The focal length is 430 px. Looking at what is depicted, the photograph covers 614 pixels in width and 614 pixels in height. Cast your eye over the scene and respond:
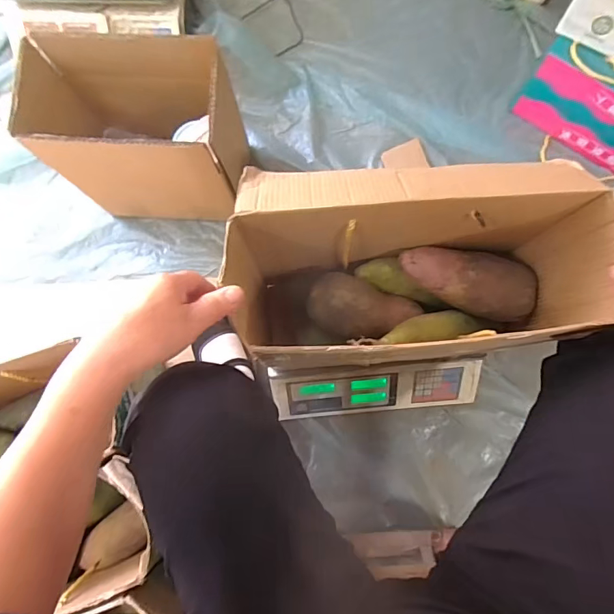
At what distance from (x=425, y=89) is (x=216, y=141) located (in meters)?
0.49

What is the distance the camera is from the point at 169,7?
81.6 centimetres

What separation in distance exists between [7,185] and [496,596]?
40.07 inches

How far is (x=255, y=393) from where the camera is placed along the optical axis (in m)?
0.38

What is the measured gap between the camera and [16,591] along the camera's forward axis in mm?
243

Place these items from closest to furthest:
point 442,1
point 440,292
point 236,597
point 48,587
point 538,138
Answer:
point 48,587
point 236,597
point 440,292
point 538,138
point 442,1

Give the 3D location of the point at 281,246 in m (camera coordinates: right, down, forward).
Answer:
(-0.029, -0.068, 0.502)

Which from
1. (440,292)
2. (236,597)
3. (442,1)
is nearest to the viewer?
(236,597)

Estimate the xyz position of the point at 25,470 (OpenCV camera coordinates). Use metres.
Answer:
(-0.166, 0.097, 0.248)

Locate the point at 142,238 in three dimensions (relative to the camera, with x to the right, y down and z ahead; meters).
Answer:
(-0.311, -0.126, 0.828)

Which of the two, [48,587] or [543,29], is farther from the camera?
[543,29]

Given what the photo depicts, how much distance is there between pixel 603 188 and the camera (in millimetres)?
411

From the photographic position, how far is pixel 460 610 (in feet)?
1.25

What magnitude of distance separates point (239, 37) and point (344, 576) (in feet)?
2.87

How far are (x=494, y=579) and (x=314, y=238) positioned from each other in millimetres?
381

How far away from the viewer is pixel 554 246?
20.30 inches

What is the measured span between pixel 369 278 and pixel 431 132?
410 mm

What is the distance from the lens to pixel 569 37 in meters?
0.70

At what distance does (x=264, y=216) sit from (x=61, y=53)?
1.508 feet

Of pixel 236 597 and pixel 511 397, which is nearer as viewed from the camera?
pixel 236 597

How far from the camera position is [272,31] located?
2.911 ft

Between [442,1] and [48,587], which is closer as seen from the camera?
[48,587]

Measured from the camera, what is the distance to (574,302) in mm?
494
